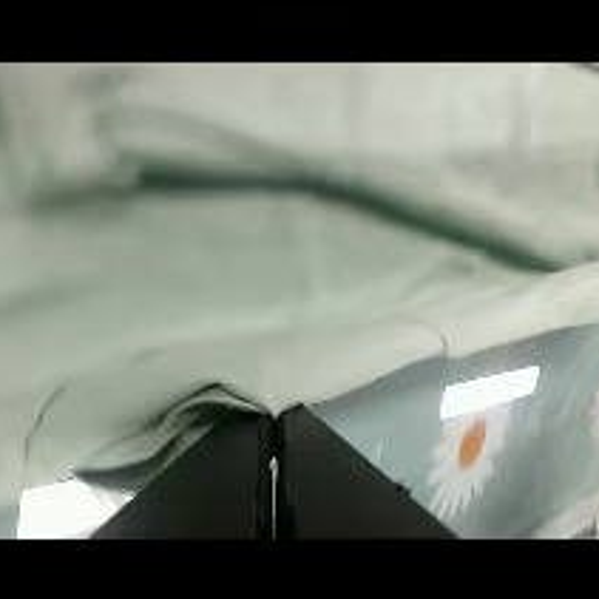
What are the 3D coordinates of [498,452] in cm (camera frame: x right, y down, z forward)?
(16.3, 12.6, 56.2)

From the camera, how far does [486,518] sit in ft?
1.913

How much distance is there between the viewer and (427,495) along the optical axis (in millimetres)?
501

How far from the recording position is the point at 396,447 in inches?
17.80

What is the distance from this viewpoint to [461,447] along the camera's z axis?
0.516 m

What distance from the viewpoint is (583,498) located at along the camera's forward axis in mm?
732

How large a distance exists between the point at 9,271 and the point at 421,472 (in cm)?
34.1

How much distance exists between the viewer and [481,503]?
56.7 centimetres

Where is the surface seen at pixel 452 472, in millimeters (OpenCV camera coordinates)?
(116, 132, 518)

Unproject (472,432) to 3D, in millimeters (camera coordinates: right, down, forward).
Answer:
(132, 102, 521)

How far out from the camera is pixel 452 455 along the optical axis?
1.674 feet

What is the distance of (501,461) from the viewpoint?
571 mm

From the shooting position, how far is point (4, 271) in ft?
0.756
